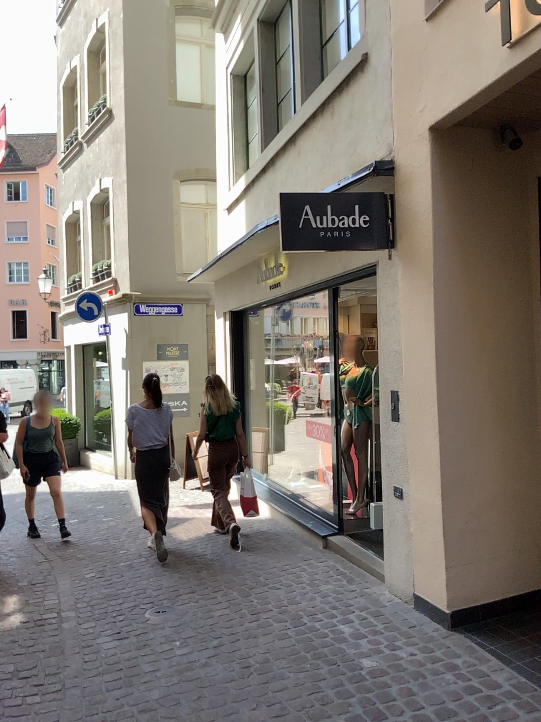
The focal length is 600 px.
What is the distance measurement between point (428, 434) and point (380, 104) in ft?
7.25

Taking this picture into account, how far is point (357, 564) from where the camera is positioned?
4.59 m

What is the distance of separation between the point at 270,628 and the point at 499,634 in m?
1.28

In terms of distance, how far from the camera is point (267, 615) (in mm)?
3785

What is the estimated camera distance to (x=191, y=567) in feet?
16.0

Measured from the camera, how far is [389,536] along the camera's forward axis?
159 inches

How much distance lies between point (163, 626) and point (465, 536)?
191 centimetres

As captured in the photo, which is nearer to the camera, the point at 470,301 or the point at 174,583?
the point at 470,301

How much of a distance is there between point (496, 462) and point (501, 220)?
1457mm

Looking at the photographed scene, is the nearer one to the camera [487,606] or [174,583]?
[487,606]

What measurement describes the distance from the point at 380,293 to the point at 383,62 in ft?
5.11

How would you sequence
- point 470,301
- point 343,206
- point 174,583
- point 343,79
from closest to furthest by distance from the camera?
point 470,301 → point 343,206 → point 343,79 → point 174,583

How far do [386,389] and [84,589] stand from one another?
2.67 metres

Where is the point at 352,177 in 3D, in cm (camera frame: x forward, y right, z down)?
(390, 52, -118)

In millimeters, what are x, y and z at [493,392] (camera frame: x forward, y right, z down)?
(3582, 1324, 198)

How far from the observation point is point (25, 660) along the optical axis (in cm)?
334

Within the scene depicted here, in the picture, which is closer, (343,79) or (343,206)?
(343,206)

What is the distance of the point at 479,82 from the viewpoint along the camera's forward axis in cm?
293

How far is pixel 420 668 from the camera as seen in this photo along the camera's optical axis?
9.65ft

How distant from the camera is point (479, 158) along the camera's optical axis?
11.7 ft

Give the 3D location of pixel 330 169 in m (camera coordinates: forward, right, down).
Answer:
(4.34, 0.42, -1.37)

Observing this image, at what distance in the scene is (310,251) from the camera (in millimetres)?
3906

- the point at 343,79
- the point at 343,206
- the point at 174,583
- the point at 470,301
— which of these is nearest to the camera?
the point at 470,301
